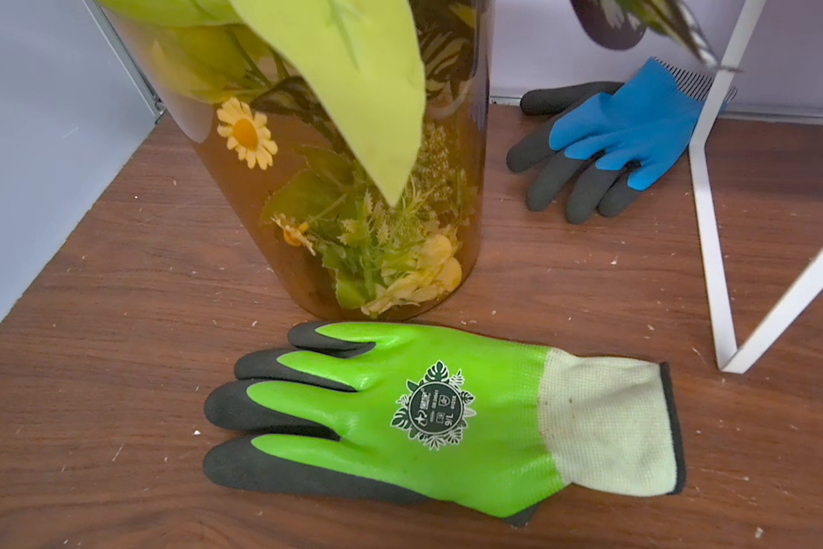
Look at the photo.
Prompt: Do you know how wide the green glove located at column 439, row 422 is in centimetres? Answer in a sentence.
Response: I'd estimate 8.6 centimetres.

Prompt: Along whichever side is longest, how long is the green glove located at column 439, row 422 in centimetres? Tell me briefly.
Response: Somewhere around 23.8 centimetres.

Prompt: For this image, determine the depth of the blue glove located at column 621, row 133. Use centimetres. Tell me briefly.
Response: Looks like 32.7 centimetres.

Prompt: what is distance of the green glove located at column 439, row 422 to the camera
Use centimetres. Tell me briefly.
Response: Estimated at 22.2 centimetres.

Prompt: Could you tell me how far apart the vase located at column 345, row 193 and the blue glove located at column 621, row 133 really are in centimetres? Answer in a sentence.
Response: It comes to 23.1 centimetres.

